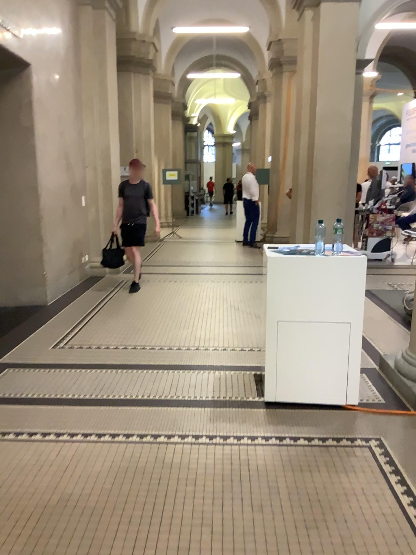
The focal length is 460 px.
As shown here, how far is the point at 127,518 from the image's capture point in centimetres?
202

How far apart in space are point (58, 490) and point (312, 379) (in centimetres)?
161

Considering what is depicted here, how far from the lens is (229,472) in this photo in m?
2.33

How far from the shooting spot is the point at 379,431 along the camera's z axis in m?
2.73

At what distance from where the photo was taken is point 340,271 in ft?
9.23

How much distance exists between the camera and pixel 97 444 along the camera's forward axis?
259 cm

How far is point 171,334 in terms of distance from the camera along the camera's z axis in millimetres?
4504

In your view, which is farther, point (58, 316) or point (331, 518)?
point (58, 316)

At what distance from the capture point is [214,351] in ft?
13.4

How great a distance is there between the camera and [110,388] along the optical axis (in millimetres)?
3305

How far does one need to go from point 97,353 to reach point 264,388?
64.8 inches

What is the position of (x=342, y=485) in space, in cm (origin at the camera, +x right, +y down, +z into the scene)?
(65, 104, 223)

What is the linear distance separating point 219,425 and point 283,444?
422 mm

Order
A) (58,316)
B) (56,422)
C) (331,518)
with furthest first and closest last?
1. (58,316)
2. (56,422)
3. (331,518)

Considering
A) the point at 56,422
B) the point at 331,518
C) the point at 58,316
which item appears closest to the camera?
the point at 331,518

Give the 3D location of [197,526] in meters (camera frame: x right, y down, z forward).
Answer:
(-0.04, 1.09, 1.96)

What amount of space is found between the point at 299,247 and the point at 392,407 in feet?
3.99

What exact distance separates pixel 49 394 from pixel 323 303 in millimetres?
1948

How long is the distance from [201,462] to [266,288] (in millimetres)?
1090

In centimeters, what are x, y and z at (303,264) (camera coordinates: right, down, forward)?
(59, -4, 284)

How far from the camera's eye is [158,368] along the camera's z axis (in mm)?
3672

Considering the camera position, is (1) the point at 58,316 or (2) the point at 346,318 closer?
(2) the point at 346,318
